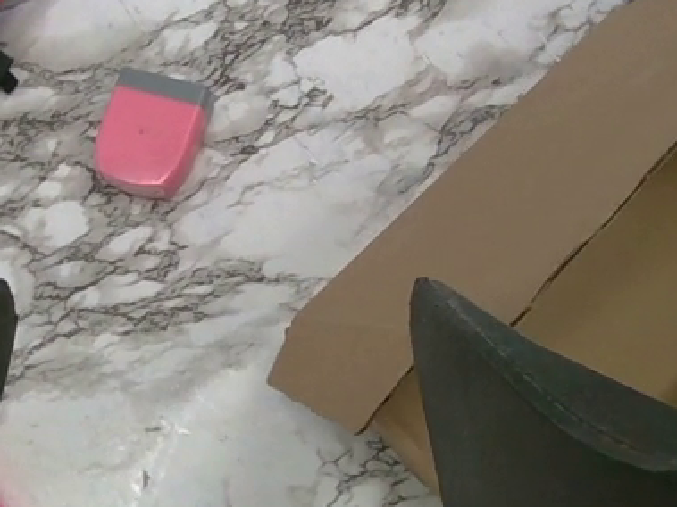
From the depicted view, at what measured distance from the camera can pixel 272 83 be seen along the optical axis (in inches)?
14.23

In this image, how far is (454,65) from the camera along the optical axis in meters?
0.368

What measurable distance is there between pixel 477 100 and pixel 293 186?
3.74 inches

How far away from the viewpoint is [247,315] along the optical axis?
33.0 centimetres

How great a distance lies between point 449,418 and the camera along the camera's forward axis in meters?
0.125

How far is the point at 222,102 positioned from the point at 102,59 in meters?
0.064

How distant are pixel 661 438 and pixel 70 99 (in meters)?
0.329

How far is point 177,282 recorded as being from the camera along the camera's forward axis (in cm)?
33.2

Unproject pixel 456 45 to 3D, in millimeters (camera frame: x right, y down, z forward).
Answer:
(55, -99, 371)

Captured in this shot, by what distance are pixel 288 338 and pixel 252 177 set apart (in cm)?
7.7

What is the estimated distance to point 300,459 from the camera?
0.315 meters

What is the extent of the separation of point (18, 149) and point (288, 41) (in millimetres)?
138

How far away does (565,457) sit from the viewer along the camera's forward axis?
0.274 ft

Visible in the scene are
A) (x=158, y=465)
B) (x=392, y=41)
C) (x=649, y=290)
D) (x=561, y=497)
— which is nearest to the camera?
(x=561, y=497)

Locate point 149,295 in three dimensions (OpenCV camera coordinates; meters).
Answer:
(-0.082, 0.018, 0.330)

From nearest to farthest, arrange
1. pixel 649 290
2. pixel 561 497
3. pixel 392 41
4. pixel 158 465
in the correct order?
pixel 561 497, pixel 158 465, pixel 649 290, pixel 392 41

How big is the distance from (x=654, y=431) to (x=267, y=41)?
0.317 m

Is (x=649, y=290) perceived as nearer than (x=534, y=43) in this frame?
Yes

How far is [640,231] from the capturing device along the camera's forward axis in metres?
0.346

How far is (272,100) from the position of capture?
359 millimetres

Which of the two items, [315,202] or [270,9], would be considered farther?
[270,9]

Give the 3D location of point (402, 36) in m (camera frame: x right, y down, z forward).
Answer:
(0.030, -0.105, 0.372)

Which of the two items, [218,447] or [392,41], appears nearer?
[218,447]
